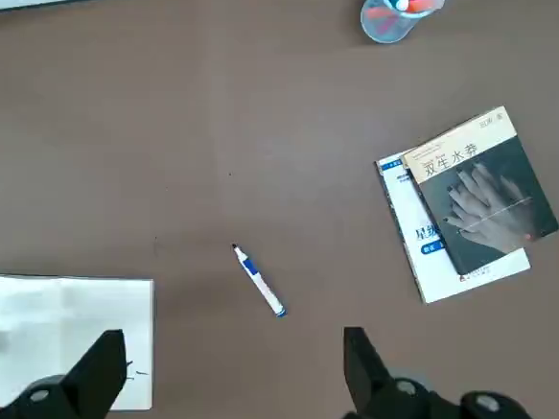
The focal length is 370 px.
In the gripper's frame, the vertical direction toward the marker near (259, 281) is down.
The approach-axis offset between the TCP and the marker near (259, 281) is 16.4 inches.
